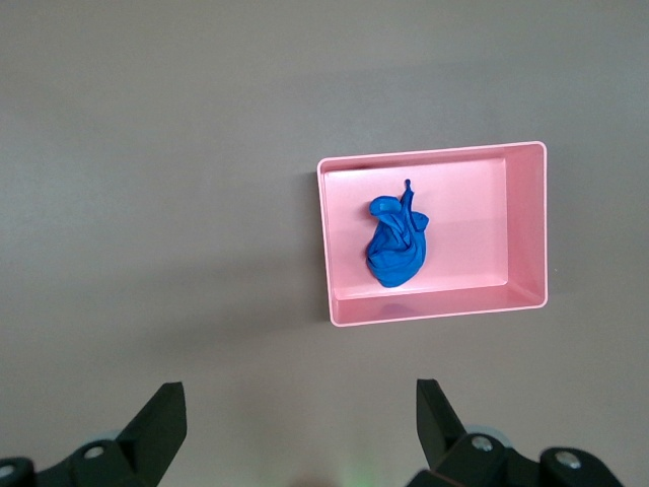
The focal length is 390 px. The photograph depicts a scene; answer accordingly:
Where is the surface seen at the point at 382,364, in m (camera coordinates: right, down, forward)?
(0.098, 0.210, 0.689)

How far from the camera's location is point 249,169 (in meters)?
0.63

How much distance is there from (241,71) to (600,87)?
57.6 cm

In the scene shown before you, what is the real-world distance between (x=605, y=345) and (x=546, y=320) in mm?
124

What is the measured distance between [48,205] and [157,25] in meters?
0.34

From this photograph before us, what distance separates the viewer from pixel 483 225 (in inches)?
25.83

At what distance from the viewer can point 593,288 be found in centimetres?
67.8

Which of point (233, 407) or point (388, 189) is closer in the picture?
point (388, 189)

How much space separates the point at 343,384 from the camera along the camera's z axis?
693mm

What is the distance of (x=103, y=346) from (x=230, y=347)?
218 millimetres

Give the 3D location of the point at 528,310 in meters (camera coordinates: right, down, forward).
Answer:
(0.353, 0.115, 0.681)

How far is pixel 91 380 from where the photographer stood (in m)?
0.68

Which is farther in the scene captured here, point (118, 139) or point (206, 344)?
point (206, 344)

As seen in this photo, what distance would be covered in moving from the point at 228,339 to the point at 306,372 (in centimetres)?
14.8

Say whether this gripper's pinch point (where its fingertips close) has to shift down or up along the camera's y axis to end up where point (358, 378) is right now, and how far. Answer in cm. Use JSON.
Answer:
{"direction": "down", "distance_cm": 17.7}

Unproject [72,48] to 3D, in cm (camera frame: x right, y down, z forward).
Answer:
(-39.2, -30.4, 59.9)

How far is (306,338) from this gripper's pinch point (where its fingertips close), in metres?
0.53

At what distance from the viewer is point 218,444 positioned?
70.5 centimetres

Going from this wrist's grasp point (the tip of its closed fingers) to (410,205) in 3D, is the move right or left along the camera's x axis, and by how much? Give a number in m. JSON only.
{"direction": "right", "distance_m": 0.143}

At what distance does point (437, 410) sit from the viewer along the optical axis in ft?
0.41

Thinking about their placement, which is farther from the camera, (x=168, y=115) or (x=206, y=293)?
(x=206, y=293)

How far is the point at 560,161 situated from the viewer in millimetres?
644

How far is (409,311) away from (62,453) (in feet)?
2.19

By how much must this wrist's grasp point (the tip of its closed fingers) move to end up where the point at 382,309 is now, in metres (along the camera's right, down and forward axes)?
(0.099, 0.043, 0.456)

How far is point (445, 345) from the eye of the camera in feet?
2.25
